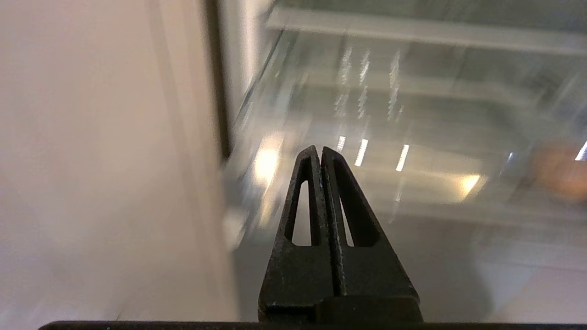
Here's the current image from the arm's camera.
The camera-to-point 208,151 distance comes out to 58.8 centimeters.
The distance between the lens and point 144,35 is 45.4 centimeters.
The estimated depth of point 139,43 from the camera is 46.2 centimeters.
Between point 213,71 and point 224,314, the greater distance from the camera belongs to point 224,314.
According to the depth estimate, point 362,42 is 49.2 centimeters from the camera.
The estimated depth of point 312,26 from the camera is 46.4 centimeters.
